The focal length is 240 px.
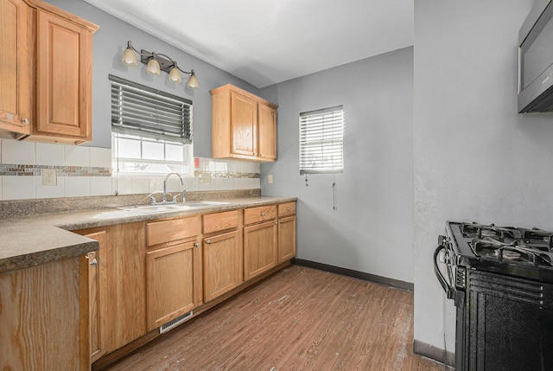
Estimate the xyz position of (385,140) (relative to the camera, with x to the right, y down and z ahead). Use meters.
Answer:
(1.24, -0.51, 2.76)

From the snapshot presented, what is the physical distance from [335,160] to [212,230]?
1.78m

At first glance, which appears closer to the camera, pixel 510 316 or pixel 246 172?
pixel 510 316

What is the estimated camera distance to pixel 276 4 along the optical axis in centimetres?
202

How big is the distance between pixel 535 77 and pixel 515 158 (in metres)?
0.45

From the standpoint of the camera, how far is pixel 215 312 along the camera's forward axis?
7.19 feet

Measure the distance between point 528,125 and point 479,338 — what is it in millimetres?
1176

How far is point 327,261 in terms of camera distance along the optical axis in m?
3.17

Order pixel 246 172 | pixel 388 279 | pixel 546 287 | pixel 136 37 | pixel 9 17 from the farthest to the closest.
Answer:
pixel 246 172 → pixel 388 279 → pixel 136 37 → pixel 9 17 → pixel 546 287

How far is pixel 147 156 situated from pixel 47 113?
3.20 feet

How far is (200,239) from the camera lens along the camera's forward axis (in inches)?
81.9

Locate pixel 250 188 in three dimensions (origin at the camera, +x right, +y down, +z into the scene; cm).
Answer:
(-39, 4, 360)

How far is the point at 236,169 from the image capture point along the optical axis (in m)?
3.36

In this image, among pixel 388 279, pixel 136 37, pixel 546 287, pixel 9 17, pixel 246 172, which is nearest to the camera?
pixel 546 287

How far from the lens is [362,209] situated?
2.92 m

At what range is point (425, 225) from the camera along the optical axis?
5.34ft

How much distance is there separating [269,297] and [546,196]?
7.21 ft

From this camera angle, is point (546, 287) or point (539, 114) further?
point (539, 114)

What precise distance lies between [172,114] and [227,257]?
1.62 metres

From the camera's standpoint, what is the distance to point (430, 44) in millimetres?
1576

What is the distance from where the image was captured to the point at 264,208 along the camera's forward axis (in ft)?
9.27

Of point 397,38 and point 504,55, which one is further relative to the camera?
point 397,38

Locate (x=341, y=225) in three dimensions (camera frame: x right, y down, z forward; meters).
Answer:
(0.82, 0.50, 3.07)
